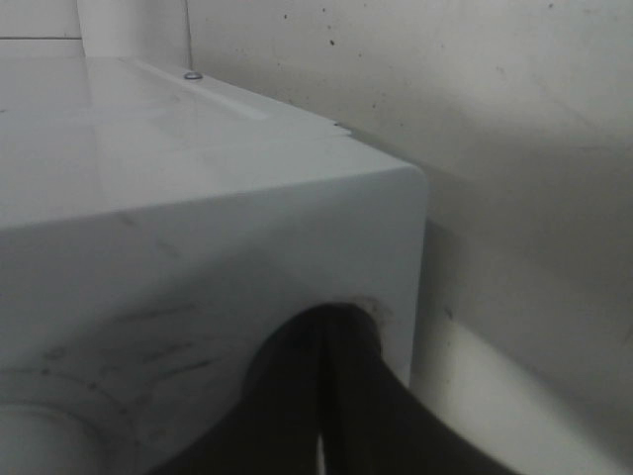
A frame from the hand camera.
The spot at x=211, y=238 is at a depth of 87 mm.
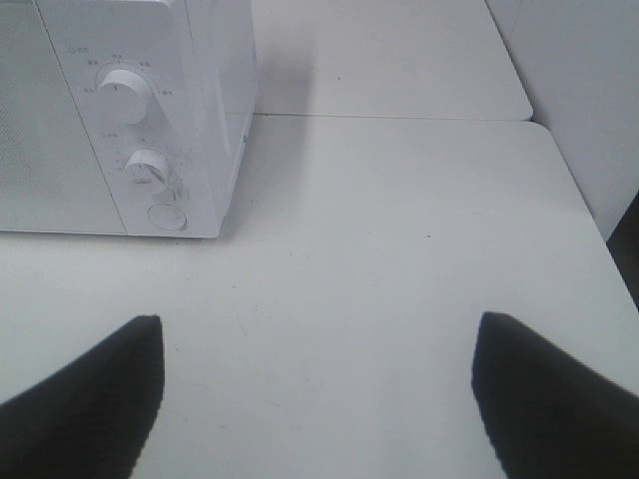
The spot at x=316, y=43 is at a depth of 820 mm.
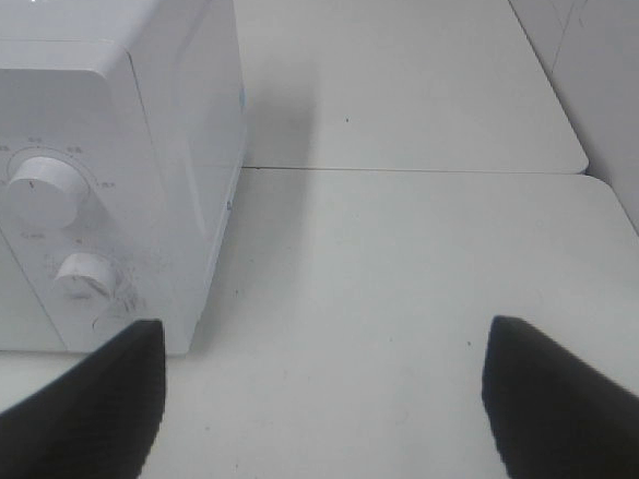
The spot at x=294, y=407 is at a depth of 404 mm.
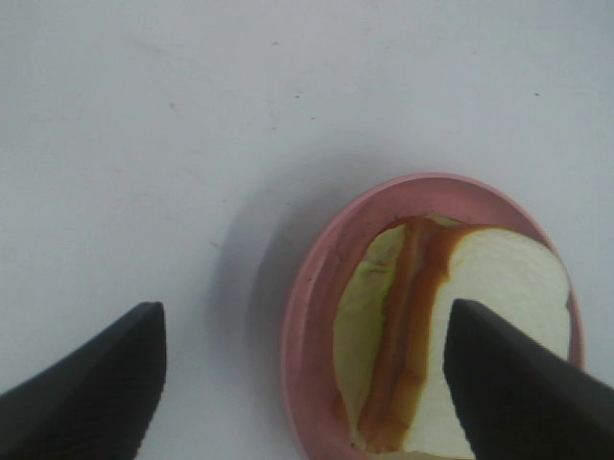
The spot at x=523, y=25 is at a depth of 378 mm.
